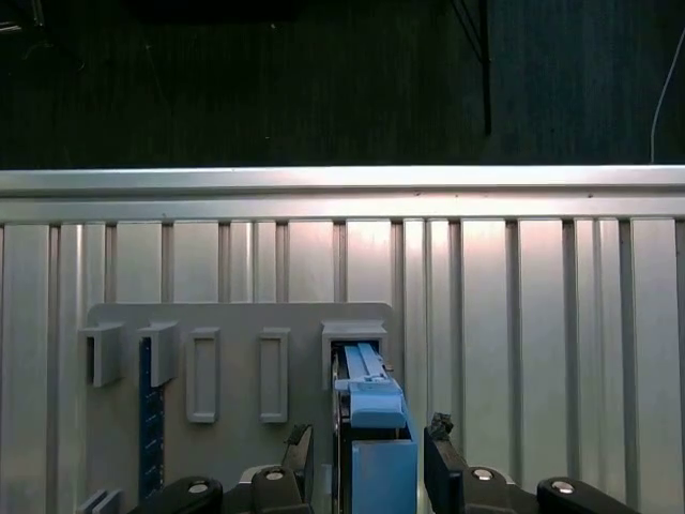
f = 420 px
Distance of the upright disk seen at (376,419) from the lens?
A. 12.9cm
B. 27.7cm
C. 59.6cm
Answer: A.
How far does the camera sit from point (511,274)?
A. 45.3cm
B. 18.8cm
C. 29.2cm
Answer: C.
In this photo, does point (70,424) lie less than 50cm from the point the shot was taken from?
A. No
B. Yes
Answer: B.
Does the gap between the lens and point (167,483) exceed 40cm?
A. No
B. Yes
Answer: A.
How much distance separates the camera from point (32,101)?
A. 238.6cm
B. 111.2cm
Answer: B.
